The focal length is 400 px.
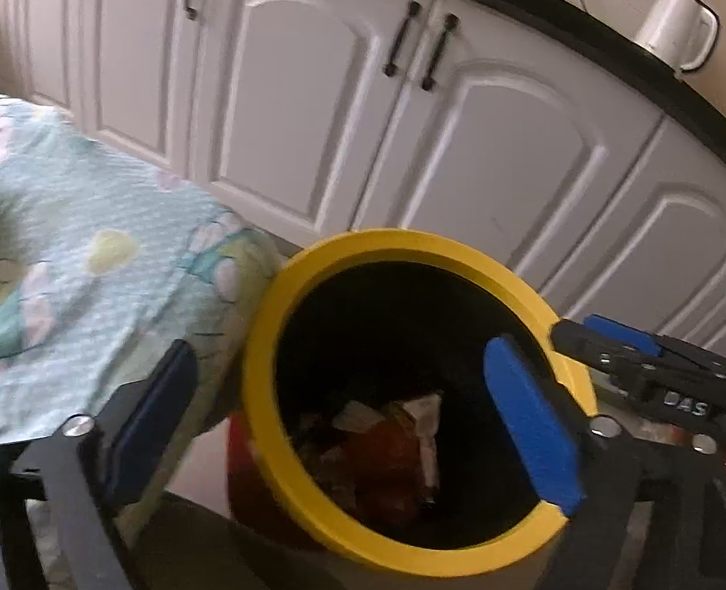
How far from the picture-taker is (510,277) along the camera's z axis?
0.349m

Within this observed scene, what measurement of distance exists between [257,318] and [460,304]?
0.202 metres

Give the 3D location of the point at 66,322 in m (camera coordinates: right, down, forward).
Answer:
(-0.135, 0.017, 0.147)

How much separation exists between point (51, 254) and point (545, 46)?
2.006ft

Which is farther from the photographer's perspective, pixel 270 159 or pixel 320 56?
pixel 270 159

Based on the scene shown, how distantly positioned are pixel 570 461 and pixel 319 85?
0.662 m

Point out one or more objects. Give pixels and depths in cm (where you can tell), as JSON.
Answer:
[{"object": "cartoon-print sheet", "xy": [33, 282], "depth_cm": 15.0}, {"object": "white kettle", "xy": [675, 29]}, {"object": "yellow-rimmed trash bin", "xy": [377, 243], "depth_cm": 32.8}]

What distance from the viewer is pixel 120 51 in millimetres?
644

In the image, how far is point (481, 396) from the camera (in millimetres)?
395

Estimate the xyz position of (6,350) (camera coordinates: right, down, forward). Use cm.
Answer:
(-15.9, 3.2, 12.6)

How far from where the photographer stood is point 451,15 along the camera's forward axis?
45.6 cm

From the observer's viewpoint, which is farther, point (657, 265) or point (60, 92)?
point (60, 92)

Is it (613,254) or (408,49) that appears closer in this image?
(408,49)

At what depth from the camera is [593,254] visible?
2.127ft

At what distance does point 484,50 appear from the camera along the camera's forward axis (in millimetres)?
482

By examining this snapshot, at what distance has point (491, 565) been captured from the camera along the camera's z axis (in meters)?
0.182

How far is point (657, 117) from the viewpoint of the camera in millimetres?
445

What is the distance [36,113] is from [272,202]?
1.977 ft
